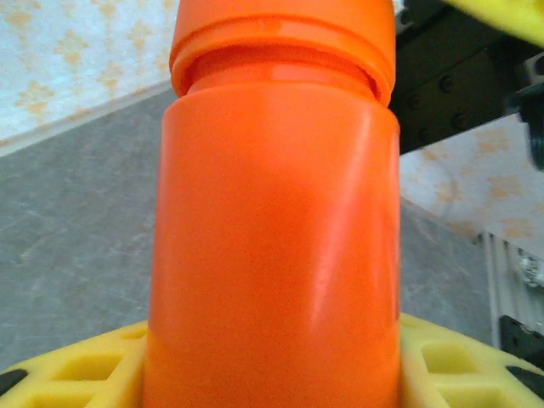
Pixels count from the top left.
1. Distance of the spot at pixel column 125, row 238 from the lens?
0.411 m
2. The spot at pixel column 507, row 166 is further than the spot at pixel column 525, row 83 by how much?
0.478 m
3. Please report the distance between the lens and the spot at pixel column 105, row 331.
0.328 m
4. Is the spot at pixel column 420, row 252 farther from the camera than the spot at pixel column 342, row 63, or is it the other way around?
the spot at pixel column 420, row 252
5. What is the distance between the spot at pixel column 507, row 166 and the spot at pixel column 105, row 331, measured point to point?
0.671 m
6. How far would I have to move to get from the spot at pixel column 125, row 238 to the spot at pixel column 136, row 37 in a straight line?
0.400 m
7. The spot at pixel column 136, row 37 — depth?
0.603 m
